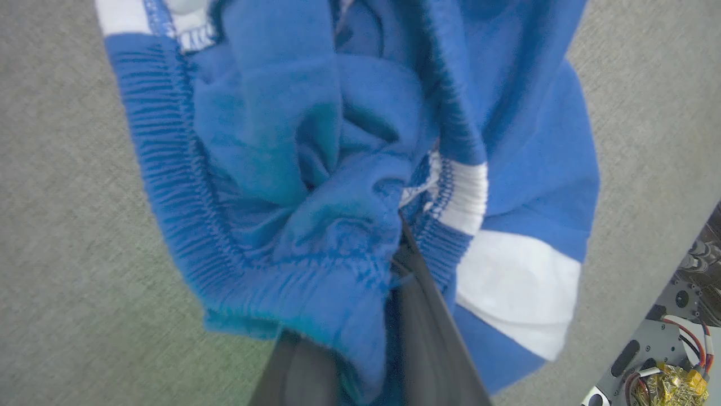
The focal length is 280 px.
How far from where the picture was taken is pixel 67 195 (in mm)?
87

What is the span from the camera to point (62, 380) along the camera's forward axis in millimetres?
86

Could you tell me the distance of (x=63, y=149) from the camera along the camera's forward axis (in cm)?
8.9
